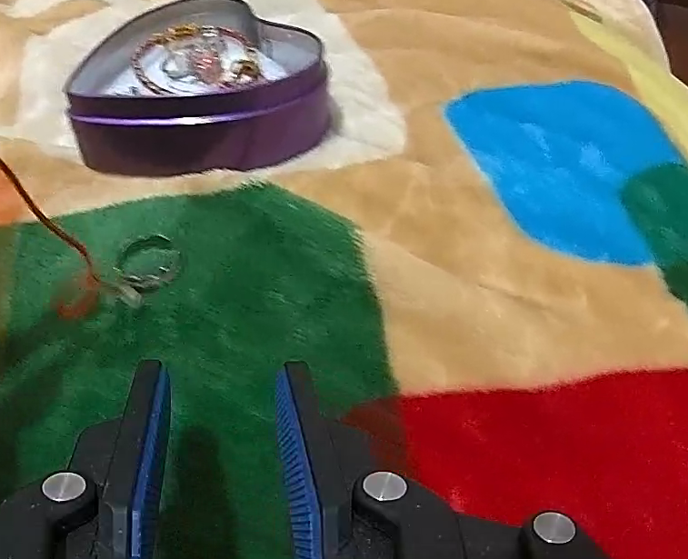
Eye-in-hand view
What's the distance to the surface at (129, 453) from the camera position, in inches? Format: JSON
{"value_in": 3.3}

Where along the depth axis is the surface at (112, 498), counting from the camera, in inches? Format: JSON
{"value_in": 2.9}

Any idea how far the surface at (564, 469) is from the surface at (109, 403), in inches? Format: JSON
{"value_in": 4.8}

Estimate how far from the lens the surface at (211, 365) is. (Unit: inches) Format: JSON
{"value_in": 5.9}

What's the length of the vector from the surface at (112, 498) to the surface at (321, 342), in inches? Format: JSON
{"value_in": 3.4}

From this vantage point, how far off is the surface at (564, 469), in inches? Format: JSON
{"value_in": 5.1}

